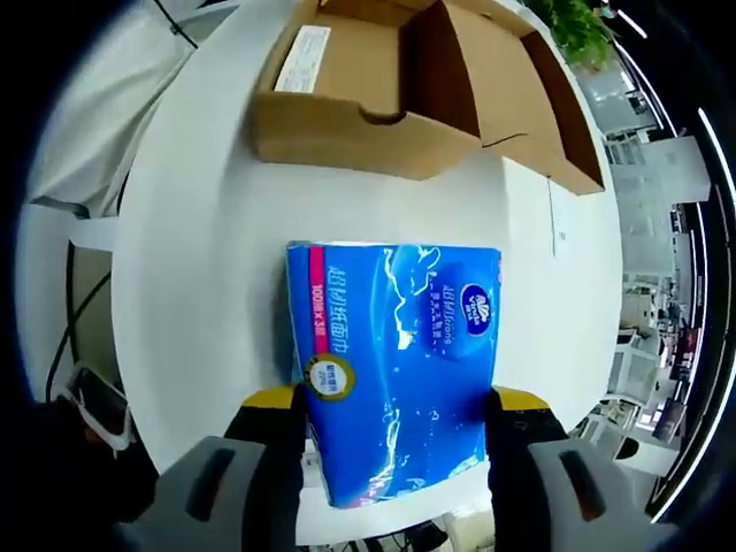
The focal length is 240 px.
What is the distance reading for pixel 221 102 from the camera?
5.97 inches

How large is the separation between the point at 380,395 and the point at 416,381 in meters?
0.01

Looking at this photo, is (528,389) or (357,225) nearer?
(357,225)

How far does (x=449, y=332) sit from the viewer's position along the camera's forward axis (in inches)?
3.28

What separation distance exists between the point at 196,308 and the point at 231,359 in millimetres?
52

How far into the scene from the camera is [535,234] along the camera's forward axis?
30.7 centimetres

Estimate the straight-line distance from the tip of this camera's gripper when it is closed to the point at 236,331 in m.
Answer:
0.14

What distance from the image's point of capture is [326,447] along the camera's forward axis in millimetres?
74

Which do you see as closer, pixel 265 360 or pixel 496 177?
pixel 265 360

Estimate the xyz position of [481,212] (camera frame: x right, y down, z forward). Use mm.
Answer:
(113, -80, 264)

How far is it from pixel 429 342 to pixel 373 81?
0.28m

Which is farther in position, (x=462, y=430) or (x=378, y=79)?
(x=378, y=79)

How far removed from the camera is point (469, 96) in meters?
0.14

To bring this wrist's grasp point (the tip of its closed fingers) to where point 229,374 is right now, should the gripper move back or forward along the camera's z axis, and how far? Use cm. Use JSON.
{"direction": "forward", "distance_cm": 3.7}

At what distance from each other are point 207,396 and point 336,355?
0.594 ft

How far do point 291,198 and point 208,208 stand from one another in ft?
0.25

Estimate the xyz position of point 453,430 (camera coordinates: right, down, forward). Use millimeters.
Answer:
(30, 66, 88)

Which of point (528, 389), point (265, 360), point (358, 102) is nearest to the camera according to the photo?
point (358, 102)

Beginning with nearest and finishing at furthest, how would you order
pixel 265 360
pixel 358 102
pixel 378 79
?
pixel 358 102
pixel 265 360
pixel 378 79

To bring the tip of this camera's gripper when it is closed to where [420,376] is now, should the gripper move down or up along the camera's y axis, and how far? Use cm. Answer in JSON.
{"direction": "up", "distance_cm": 2.1}

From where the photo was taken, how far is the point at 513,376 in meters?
0.29

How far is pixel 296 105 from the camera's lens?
11.1 centimetres

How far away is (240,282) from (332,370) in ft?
0.46

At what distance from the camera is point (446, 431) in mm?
87

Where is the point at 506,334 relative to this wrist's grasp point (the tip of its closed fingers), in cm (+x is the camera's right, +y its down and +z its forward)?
(14.6, 1.5, 15.5)

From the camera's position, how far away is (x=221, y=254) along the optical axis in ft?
0.54

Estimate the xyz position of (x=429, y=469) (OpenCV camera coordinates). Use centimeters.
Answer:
(2.0, 8.8, 8.6)
